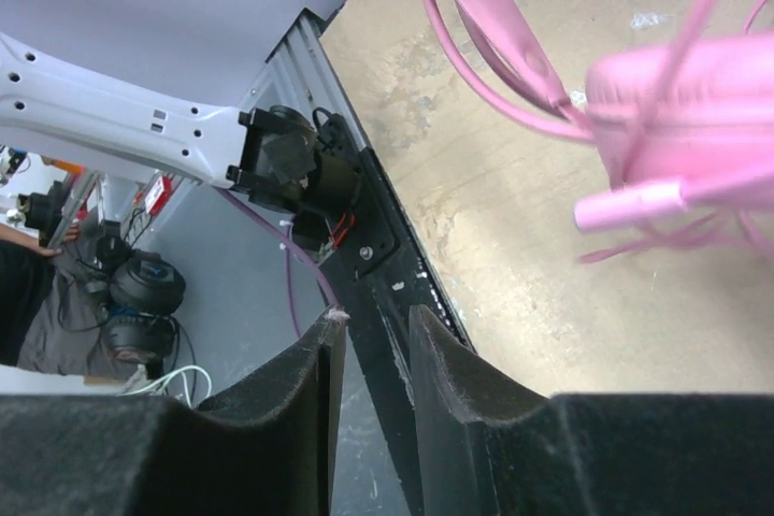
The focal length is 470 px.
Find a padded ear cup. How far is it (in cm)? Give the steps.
Position in the image: (137, 335)
Opposite edges: (134, 362), (141, 315)
Size in pixels = √((141 − 134)² + (362 − 315)²) = 48 px
Real size ≈ 6.9 cm
Depth = focal length × real size ÷ size in pixels = 470 × 6.9 ÷ 48 = 67.6 cm
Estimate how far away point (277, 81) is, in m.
0.66
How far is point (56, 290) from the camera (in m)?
1.47
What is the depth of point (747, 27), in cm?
29.8
